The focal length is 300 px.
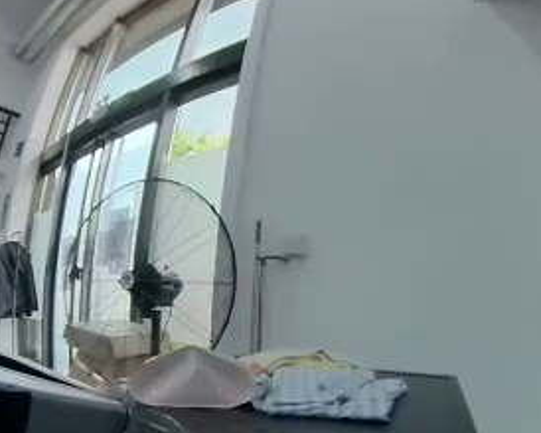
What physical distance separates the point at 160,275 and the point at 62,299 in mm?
2085

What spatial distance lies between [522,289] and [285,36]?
59.64 inches

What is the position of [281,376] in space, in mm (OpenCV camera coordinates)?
(11, 265, 453)

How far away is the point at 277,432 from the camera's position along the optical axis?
290mm

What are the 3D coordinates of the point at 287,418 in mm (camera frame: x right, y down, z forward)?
(14, 261, 334)

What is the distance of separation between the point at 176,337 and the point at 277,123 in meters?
1.050

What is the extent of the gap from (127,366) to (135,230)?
0.990 meters

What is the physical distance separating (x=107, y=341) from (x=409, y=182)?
4.582 feet

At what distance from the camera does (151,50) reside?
2743 mm

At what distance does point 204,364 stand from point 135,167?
2.172 metres

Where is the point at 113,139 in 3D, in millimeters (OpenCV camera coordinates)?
(-1344, -693, 2568)

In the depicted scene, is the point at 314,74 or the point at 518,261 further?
the point at 314,74

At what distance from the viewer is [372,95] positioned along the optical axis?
1.138 m

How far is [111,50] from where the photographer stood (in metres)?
3.274

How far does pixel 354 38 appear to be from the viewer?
126.5cm

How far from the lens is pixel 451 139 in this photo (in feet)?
3.099

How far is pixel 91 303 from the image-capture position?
84.76 inches

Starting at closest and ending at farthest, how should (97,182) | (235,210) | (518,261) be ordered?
(518,261) < (235,210) < (97,182)

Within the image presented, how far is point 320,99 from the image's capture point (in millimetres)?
1245

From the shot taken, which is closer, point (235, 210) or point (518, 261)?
point (518, 261)

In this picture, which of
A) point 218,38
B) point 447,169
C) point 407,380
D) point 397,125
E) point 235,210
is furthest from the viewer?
point 218,38

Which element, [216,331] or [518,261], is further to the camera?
[216,331]

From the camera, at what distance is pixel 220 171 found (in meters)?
1.807
